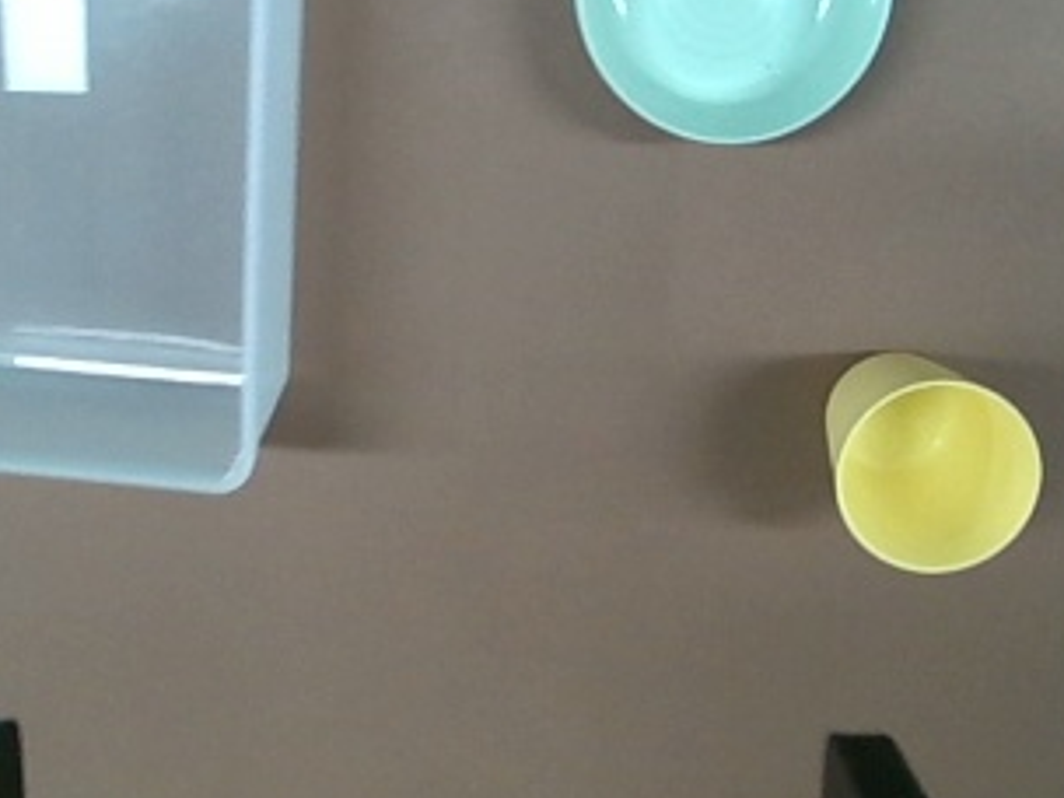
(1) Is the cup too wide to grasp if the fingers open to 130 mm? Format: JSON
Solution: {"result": false}
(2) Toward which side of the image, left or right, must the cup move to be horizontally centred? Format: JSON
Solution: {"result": "left"}
